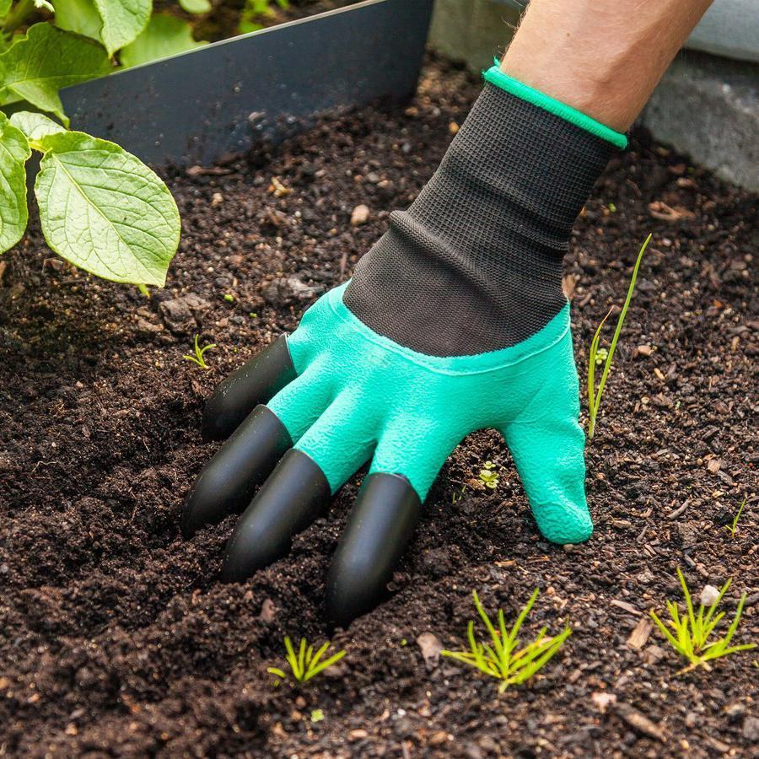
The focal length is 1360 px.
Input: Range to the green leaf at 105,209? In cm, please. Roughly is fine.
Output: 63 cm
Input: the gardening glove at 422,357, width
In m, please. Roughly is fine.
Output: 0.15 m
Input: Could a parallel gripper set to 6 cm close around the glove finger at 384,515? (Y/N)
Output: Y
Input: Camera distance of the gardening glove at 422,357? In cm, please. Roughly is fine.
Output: 59 cm
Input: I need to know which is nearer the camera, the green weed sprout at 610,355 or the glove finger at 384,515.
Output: the glove finger
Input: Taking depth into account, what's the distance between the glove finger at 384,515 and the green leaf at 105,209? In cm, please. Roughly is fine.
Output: 20 cm
